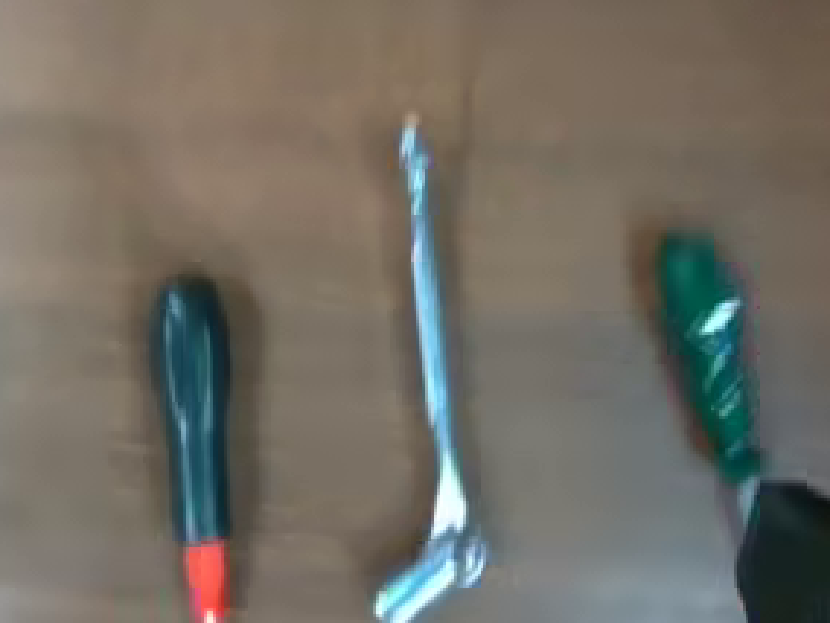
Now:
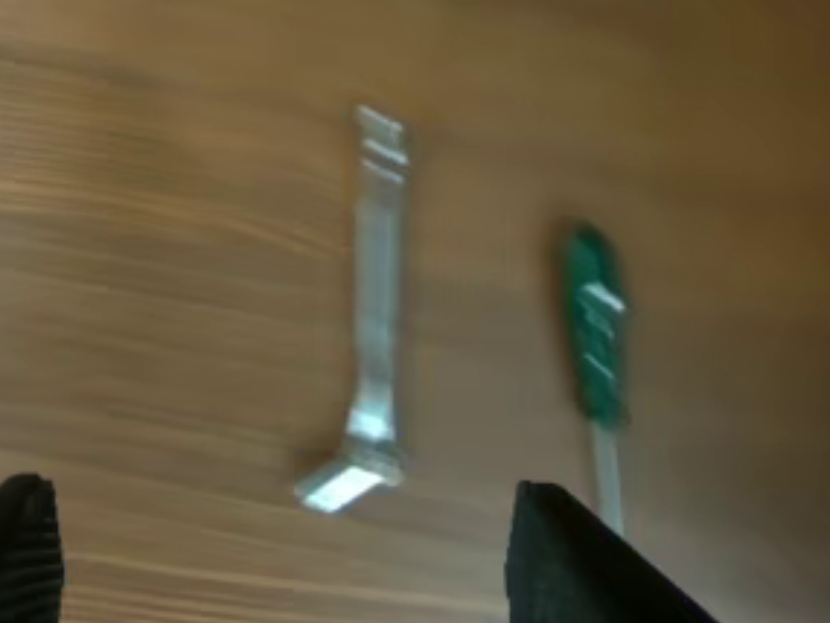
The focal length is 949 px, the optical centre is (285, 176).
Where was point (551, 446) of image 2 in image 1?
[684, 507]
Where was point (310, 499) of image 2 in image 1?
[383, 611]
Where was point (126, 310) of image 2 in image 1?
[139, 404]
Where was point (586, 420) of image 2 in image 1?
[715, 468]
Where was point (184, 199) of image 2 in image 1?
[189, 265]
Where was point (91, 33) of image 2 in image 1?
[57, 89]
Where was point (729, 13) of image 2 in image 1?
out of view
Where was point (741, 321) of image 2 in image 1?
out of view
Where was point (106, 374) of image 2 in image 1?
[125, 483]
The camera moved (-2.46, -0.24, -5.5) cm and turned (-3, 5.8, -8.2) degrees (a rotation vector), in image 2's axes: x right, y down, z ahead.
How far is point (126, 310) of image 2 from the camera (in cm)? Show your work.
Match in image 1: (139, 404)
Lens distortion: small
With the camera's turn undone = (139, 404) rotated by (3, -5.8, 8.2) degrees = (13, 326)
Shift in x = 13 - 126 = -113 px
Pixels from centre = 13 - 285 = -272 px
Depth = (focal length * move right - pixels from centre * move ahead) / shift = (949 * (-2.46) - (-272) * (-5.5)) / (-113) = (-2334.54 - 1496) / (-113) = -3830.54 / (-113) = 33.9 cm
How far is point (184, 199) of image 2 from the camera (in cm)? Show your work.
Match in image 1: (189, 265)
Lens distortion: small
With the camera's turn undone = (189, 265) rotated by (3, -5.8, 8.2) degrees = (83, 195)
Shift in x = 83 - 184 = -101 px
Pixels from centre = 83 - 285 = -202 px
Depth = (focal length * move right - pixels from centre * move ahead) / shift = (949 * (-2.46) - (-202) * (-5.5)) / (-101) = (-2334.54 - 1111) / (-101) = -3445.54 / (-101) = 34.1 cm
